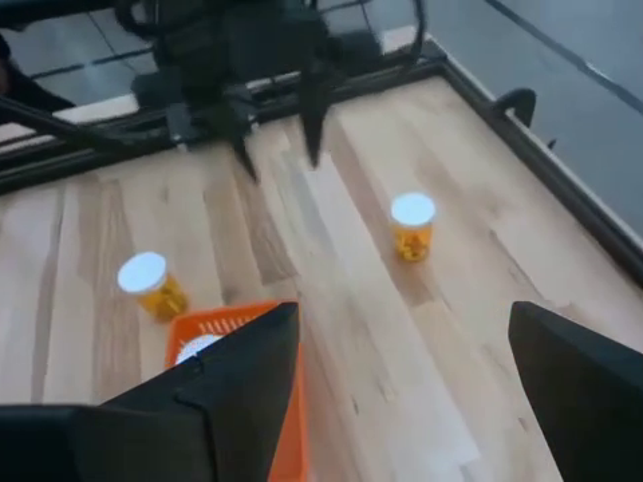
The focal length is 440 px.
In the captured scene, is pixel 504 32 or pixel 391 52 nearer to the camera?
pixel 391 52

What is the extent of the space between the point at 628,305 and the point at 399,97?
0.432 m

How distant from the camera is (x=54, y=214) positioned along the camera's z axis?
59.4 centimetres

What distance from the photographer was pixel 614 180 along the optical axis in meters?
1.642

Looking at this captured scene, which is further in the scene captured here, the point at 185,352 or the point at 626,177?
the point at 626,177

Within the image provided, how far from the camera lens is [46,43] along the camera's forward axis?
270.4 cm

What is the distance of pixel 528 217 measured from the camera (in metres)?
0.482

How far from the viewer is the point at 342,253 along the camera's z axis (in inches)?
19.24

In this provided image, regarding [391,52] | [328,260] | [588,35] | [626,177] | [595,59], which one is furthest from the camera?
[588,35]

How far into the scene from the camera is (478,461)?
1.100ft

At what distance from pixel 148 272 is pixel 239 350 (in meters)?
0.375

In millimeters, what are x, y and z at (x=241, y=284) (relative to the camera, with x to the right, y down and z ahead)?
(-85, 47, 481)

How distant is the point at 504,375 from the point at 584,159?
5.647ft

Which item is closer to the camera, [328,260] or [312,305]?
[312,305]

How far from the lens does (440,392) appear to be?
375mm

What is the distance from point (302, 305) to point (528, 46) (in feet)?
8.248

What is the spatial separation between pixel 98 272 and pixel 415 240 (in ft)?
1.188

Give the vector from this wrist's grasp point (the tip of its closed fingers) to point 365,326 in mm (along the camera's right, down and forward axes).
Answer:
(22, 65, 320)

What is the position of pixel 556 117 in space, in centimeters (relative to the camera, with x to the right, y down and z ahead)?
(109.9, -58.0, 192.8)

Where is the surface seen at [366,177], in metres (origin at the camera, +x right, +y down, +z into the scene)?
(0.059, -0.082, 0.562)

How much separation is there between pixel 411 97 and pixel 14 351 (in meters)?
0.593

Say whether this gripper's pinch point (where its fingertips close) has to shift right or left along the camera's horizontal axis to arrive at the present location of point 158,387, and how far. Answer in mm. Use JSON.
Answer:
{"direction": "left", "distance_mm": 45}

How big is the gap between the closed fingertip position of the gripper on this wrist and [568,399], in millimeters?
41

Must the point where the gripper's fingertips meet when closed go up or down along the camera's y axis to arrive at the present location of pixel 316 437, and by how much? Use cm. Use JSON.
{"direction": "down", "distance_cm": 14.7}

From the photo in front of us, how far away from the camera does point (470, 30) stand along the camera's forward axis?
8.278ft

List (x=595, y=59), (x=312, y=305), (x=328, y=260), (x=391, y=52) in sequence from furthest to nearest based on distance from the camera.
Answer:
1. (x=595, y=59)
2. (x=391, y=52)
3. (x=328, y=260)
4. (x=312, y=305)

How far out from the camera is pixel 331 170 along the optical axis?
580 mm
